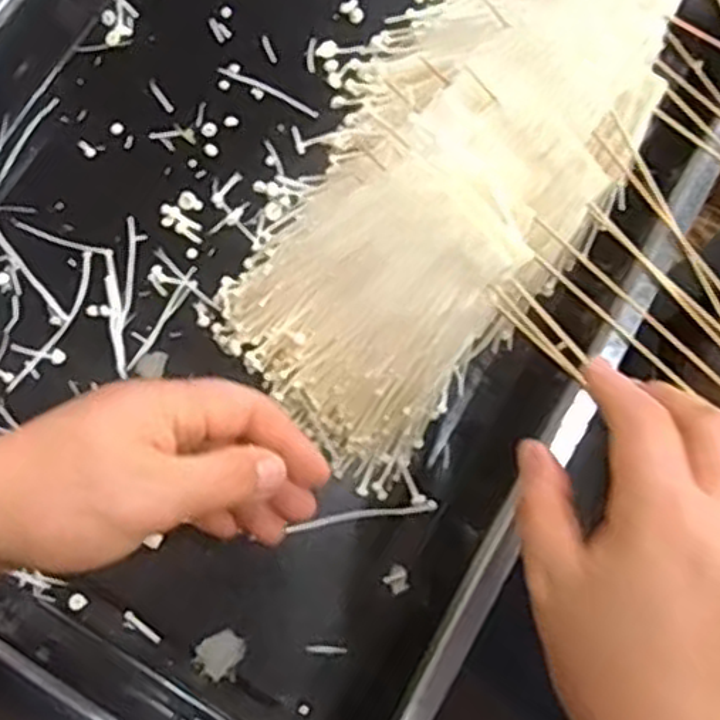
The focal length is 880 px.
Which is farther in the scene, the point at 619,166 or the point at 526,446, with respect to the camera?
the point at 619,166

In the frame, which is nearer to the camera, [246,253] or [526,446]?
[526,446]

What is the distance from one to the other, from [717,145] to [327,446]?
0.911 feet

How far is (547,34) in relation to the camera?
0.493 meters

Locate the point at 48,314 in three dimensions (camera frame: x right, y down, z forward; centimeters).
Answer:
(-18.0, -2.7, 49.5)

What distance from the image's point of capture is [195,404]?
1.181ft

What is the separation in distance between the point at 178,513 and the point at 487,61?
31.0 centimetres

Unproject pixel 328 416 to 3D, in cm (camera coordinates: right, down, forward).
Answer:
(-1.9, 3.0, 49.2)

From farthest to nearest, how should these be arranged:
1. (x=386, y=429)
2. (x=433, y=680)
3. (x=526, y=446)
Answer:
(x=386, y=429) → (x=433, y=680) → (x=526, y=446)

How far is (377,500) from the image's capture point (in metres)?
0.498

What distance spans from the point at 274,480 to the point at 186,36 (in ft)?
1.030

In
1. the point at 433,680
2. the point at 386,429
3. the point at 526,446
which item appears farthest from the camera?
the point at 386,429

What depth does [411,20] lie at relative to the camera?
21.69 inches

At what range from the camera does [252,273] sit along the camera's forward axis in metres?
0.498

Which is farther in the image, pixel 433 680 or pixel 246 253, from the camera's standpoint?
pixel 246 253

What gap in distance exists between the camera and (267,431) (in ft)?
1.249

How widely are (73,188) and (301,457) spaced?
241 millimetres

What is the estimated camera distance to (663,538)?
30.5cm

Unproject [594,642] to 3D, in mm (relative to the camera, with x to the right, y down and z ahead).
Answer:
(79, 96, 315)

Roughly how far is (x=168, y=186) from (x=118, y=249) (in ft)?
0.159

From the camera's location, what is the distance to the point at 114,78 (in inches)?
20.72

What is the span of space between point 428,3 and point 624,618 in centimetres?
40.4

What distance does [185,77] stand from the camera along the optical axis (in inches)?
20.89
